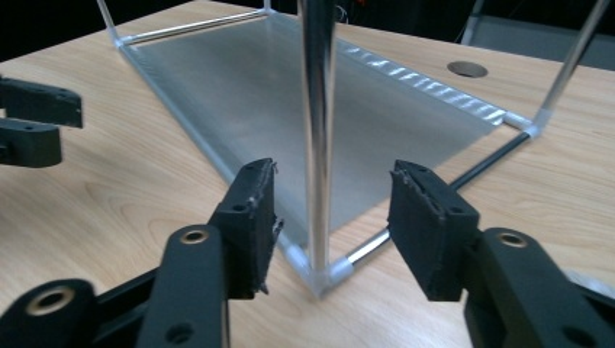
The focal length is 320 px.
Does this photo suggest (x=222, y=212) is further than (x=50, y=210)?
No

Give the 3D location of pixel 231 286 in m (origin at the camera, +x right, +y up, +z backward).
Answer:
(-0.018, -0.028, -0.077)

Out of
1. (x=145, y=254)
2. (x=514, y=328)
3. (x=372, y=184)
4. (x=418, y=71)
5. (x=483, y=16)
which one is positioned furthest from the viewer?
(x=483, y=16)

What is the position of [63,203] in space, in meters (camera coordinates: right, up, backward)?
(-0.182, -0.022, -0.234)

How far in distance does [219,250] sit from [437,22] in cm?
178.2

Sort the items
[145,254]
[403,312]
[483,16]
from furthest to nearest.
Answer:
[483,16]
[145,254]
[403,312]

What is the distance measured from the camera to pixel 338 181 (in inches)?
9.84

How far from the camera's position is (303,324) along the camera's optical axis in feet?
0.555

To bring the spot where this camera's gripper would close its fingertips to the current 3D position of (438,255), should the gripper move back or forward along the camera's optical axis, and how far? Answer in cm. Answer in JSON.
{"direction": "back", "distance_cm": 3.7}

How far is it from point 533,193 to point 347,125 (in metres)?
0.163

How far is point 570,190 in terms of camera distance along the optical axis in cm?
24.2

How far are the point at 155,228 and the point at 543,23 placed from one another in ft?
6.029

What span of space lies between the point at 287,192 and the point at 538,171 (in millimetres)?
207

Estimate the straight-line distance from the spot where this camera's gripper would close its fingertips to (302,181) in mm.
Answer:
138

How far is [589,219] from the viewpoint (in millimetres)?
221

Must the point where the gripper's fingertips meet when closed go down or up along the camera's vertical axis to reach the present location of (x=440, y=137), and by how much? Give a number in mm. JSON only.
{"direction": "up", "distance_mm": 41}

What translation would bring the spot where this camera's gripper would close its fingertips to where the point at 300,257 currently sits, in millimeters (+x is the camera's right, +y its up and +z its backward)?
(-12, -44, -80)

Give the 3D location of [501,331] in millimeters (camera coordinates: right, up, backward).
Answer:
(38, -31, -61)

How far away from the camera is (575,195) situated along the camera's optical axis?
0.783 ft

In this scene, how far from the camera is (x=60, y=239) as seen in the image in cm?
21.0

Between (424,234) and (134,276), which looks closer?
(424,234)

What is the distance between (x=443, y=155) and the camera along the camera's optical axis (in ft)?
0.899

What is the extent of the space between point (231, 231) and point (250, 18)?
22.54 inches

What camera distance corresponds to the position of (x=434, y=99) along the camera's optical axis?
346 millimetres

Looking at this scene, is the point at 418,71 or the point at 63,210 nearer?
the point at 63,210

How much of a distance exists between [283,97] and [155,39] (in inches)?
10.88

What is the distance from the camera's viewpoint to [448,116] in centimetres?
32.0
